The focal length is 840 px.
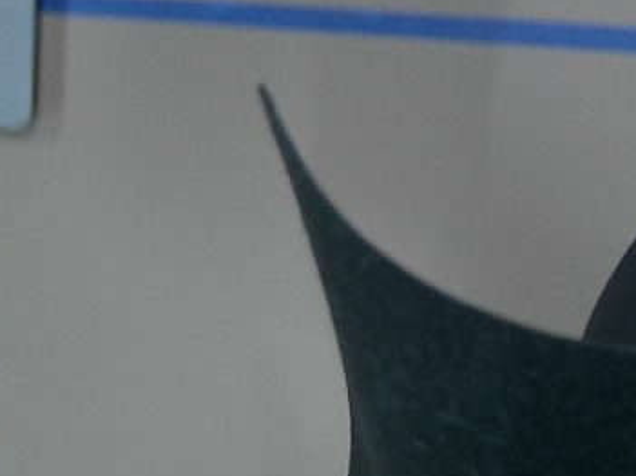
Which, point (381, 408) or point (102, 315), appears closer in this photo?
point (381, 408)

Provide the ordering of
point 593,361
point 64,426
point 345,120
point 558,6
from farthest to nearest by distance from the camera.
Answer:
point 64,426
point 345,120
point 558,6
point 593,361

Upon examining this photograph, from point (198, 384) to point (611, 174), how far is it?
0.202 meters

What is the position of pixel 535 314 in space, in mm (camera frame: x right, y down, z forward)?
(91, 32, 342)

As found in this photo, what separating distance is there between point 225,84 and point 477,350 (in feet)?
0.943

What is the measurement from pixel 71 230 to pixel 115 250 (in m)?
0.022

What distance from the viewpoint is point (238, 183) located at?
36.5 cm

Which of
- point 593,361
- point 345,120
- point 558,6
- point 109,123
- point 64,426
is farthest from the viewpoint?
point 64,426

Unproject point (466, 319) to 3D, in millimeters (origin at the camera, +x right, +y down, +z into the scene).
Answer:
(16, 9, 89)

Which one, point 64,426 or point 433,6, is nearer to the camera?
point 433,6

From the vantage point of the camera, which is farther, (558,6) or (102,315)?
(102,315)

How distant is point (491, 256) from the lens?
1.126 feet

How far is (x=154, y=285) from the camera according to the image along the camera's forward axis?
0.381 meters

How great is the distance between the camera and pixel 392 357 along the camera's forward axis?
3.83 inches

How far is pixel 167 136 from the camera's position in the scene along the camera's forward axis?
1.214 ft

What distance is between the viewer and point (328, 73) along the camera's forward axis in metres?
0.350

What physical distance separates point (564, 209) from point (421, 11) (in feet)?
0.319

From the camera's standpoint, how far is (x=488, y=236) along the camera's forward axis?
0.342 metres

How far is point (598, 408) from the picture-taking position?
0.292 ft

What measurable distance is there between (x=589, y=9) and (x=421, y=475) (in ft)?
0.882

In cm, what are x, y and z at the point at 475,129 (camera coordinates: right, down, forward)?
(6.4, -4.4, 33.8)

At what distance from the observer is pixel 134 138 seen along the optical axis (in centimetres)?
37.4
